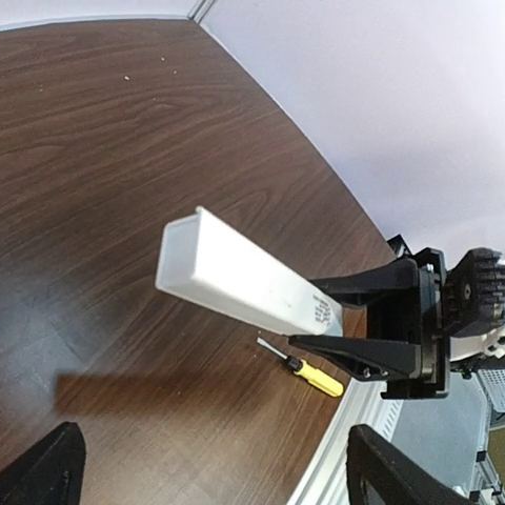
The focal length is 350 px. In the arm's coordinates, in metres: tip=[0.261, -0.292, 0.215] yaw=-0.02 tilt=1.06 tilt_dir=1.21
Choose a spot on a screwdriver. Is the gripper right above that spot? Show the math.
Screwdriver: pixel (320, 379)
Going straight down, the gripper lands at: (78, 441)
Error right in the picture ≈ 0.268 m
Error up in the picture ≈ 0.083 m
Picture right, in the arm's axes = (cos(yaw), sin(yaw)) = (cos(-0.02), sin(-0.02)) = (1.000, -0.020)
Picture up, in the arm's axes = (-sin(yaw), cos(yaw)) = (0.020, 1.000)
Move = error right * picture right + error up * picture up = 0.268 * (1.000, -0.020) + 0.083 * (0.020, 1.000) = (0.270, 0.078) m
New position = tip + move = (0.261, -0.292) + (0.270, 0.078) = (0.531, -0.214) m
Length of the move = sqrt(0.270^2 + 0.078^2) = 0.281 m
Lined up (within 0.02 m)? 0.281 >= 0.02, so no
